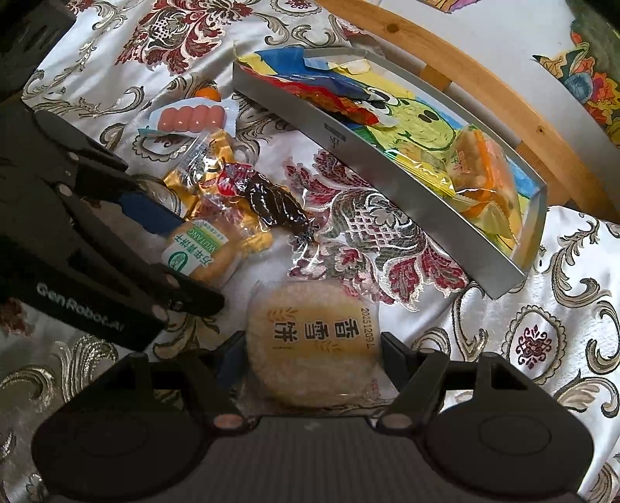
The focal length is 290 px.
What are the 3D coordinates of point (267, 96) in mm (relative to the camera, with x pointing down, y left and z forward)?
(-170, 46, 245)

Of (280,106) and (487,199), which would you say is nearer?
(487,199)

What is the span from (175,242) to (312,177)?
11.7cm

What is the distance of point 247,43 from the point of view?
0.865ft

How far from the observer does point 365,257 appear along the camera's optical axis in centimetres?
19.9

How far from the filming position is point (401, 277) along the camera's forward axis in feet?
0.64

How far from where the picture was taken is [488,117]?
0.33 metres

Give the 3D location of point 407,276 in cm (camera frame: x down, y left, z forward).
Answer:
(0.6, -6.6, 19.6)

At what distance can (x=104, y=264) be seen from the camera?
74mm

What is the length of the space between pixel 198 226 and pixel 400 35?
1.451 ft

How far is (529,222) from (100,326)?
36.0 cm

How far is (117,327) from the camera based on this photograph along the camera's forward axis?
7.7cm

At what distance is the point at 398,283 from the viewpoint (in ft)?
0.64

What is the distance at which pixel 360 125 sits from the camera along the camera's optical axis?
0.889ft

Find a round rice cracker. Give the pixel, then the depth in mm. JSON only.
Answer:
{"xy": [314, 344], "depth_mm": 133}

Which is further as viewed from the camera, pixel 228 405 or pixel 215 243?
pixel 215 243

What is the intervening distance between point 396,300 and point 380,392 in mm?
79

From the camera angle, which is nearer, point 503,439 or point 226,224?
point 503,439
